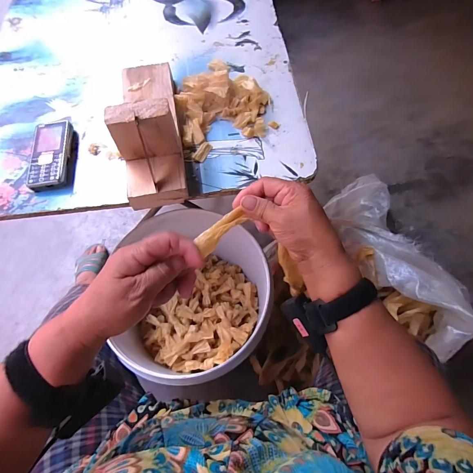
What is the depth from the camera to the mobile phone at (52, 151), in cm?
47.6
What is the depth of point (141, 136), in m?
0.40
